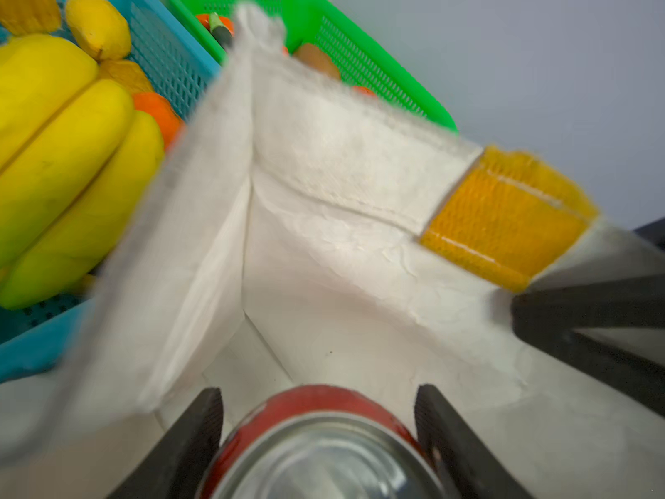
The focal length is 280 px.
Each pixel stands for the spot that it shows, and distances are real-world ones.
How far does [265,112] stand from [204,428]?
7.9 cm

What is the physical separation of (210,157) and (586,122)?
515 millimetres

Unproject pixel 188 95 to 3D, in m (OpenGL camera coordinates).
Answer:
(-0.154, 0.153, -0.285)

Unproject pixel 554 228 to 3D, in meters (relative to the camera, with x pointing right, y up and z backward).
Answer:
(0.066, 0.006, -0.089)

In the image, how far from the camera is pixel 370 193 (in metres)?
0.08

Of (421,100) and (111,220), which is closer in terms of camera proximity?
(111,220)

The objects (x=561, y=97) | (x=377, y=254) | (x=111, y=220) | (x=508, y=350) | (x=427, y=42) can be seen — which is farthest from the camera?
(x=427, y=42)

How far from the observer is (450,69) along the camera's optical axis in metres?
0.46

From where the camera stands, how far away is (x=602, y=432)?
0.12 meters

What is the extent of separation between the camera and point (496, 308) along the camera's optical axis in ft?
0.36

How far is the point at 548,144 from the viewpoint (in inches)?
17.03

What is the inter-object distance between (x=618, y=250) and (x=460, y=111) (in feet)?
1.50

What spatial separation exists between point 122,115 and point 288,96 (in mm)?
189

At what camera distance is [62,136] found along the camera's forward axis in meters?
0.15

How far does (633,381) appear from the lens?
9.0 cm

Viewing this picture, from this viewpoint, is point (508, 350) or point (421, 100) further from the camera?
point (421, 100)

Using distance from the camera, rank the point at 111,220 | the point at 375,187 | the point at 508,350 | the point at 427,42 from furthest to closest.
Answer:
the point at 427,42
the point at 111,220
the point at 508,350
the point at 375,187

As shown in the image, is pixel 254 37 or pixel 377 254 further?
pixel 377 254

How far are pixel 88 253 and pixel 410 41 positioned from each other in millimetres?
523

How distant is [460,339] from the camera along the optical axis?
129 mm

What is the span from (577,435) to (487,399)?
0.03 m

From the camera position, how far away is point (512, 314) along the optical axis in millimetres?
103

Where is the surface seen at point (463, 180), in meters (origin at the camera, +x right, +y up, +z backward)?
(0.036, 0.018, -0.081)
